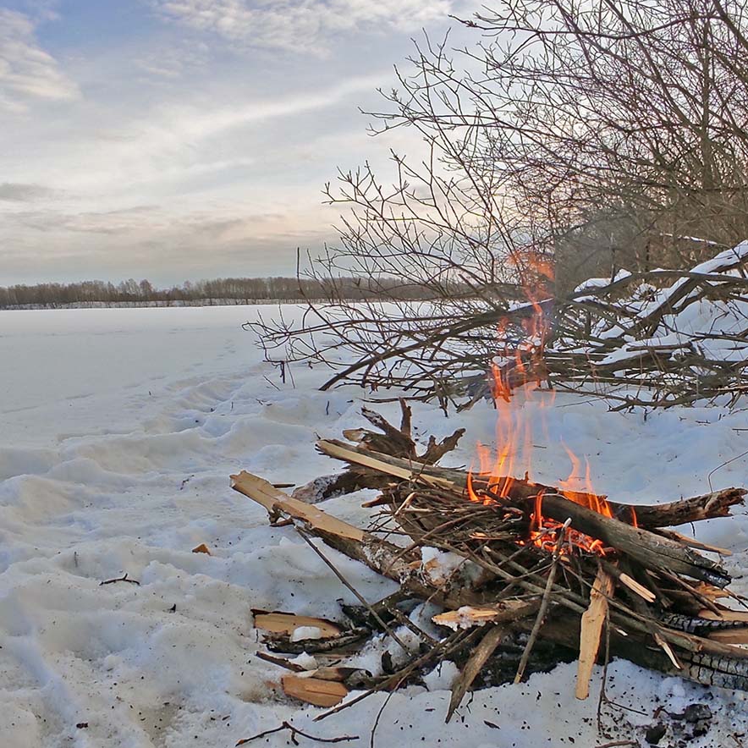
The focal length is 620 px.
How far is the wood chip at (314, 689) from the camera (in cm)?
237.1
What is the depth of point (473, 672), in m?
2.305
